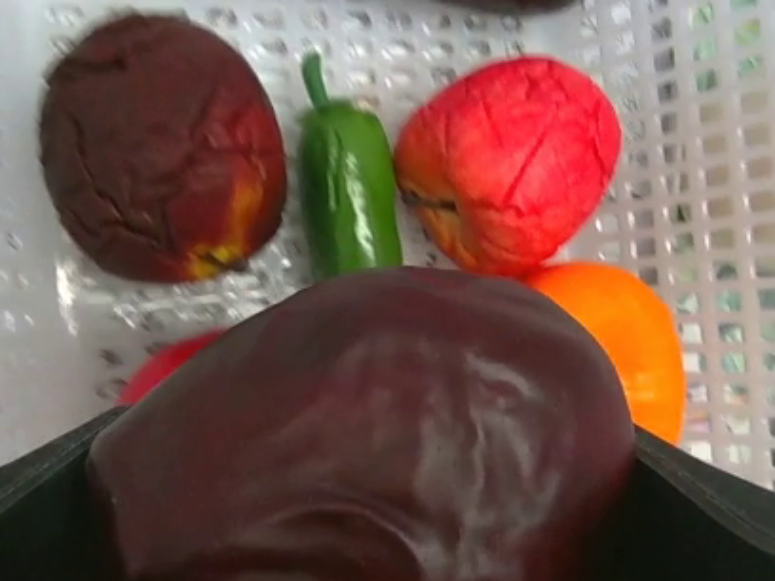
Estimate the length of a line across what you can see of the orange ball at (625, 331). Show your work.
Physical size ~ 6.0 cm
Edge pixels: (572, 262), (685, 407)
Size in the image = sqrt((685 - 572)**2 + (407 - 262)**2) = 184 px
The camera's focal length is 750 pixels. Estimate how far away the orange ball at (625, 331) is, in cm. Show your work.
Distance from the camera = focal length * physical size / size in the image = 750 * 6.0 / 184 = 24.5 cm
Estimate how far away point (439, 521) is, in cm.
9.2
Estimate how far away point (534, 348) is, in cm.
10.3
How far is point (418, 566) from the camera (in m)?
0.090
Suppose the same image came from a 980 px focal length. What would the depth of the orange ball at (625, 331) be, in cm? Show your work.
Distance from the camera = focal length * physical size / size in the image = 980 * 6.0 / 184 = 32.0 cm
